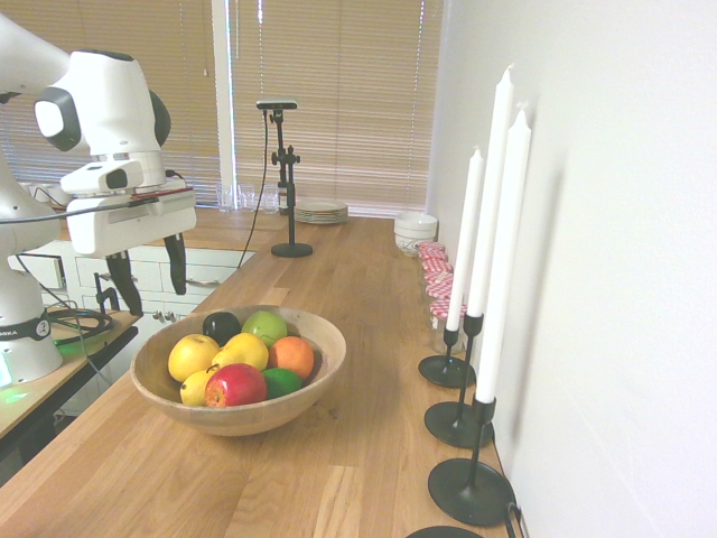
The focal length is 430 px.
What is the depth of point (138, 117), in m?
0.562
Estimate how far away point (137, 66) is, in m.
0.564
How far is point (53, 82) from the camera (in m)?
0.710
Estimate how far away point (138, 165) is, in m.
0.569
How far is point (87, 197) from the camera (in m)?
0.533
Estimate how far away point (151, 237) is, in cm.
61.9
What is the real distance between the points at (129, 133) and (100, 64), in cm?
8.4
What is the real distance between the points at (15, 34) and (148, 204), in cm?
35.4
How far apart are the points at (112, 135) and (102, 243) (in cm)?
14.0
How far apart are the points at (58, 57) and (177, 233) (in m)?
0.348
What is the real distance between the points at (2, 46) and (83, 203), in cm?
34.9
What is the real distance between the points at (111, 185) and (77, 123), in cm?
10.6
